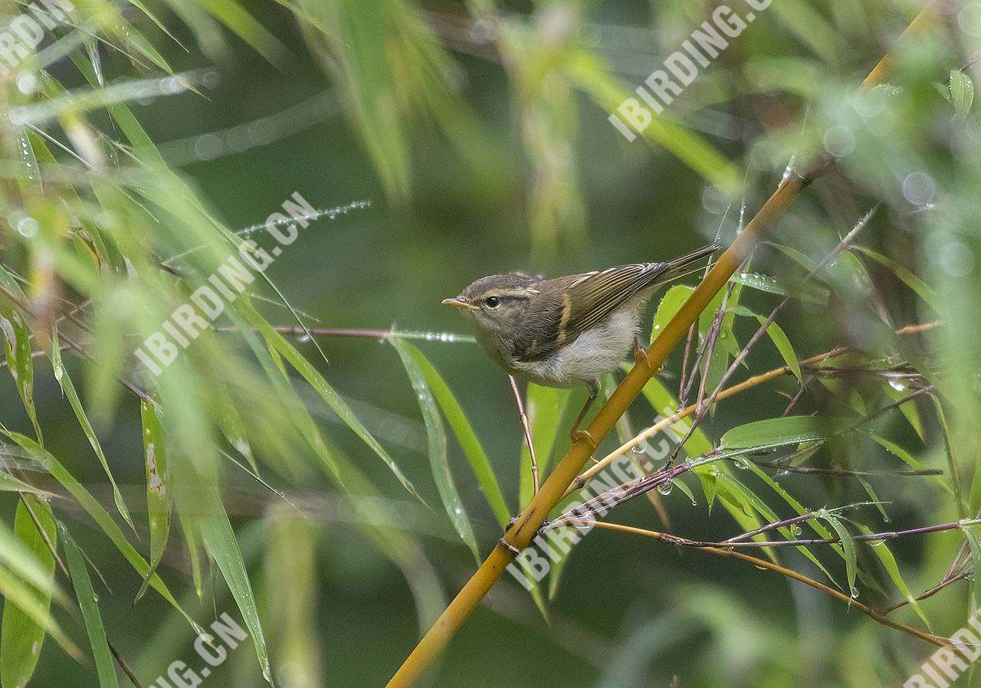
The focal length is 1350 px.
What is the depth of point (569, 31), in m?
0.56
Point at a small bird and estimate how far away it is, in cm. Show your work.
Location: (566, 320)
Edge pixels: (478, 340), (717, 248)
Size in pixels = √((717 - 478)² + (340 - 248)²) = 256 px
Actual size ≈ 10.0 cm
Depth = focal length · actual size / size in pixels = 1350 · 10.0 / 256 = 52.7 cm
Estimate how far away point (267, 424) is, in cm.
48.7
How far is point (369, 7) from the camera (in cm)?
44.7
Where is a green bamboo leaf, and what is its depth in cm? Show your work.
Location: (437, 449)
Edge pixels: (401, 339), (478, 562)
Size in pixels = √((478 - 401)² + (562 - 339)²) = 236 px
Actual size ≈ 7.7 cm
Depth = focal length · actual size / size in pixels = 1350 · 7.7 / 236 = 44.0 cm
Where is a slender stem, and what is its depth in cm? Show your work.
Location: (790, 574)
Edge pixels: (587, 522), (955, 648)
Size in pixels = √((955 - 587)² + (648 - 522)²) = 389 px
Actual size ≈ 11.3 cm
Depth = focal length · actual size / size in pixels = 1350 · 11.3 / 389 = 39.2 cm
